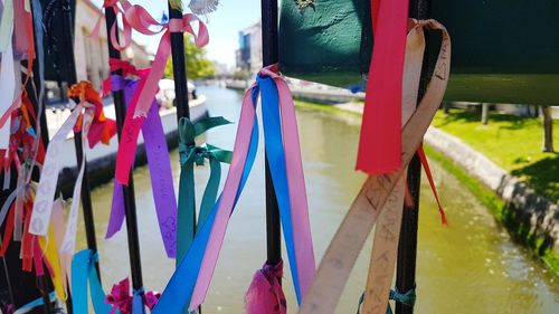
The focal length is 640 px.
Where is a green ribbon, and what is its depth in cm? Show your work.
Location: (188, 178)
Endpoints: (177, 264), (205, 119)
Size in pixels = sqrt((205 - 177)**2 + (264 - 119)**2) = 148 px
Actual size ~ 14.1 cm
Distance = focal length * actual size / size in pixels = 640 * 14.1 / 148 = 61.0 cm
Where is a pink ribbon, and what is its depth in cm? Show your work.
Location: (234, 183)
Endpoints: (193, 308), (276, 65)
Size in pixels = sqrt((276 - 193)**2 + (308 - 65)**2) = 257 px
Actual size ~ 21.8 cm
Distance = focal length * actual size / size in pixels = 640 * 21.8 / 257 = 54.3 cm
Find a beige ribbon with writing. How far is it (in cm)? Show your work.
Location: (397, 206)
Endpoints: (375, 313), (419, 27)
Size in pixels = sqrt((419 - 375)**2 + (313 - 27)**2) = 289 px
Actual size ~ 21.8 cm
Distance = focal length * actual size / size in pixels = 640 * 21.8 / 289 = 48.3 cm
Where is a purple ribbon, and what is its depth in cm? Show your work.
Location: (157, 180)
Endpoints: (136, 82), (168, 256)
Size in pixels = sqrt((168 - 136)**2 + (256 - 82)**2) = 177 px
Actual size ~ 18.6 cm
Distance = focal length * actual size / size in pixels = 640 * 18.6 / 177 = 67.3 cm
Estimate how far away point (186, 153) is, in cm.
60.9
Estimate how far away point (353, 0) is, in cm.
53.3
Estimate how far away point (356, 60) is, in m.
0.534
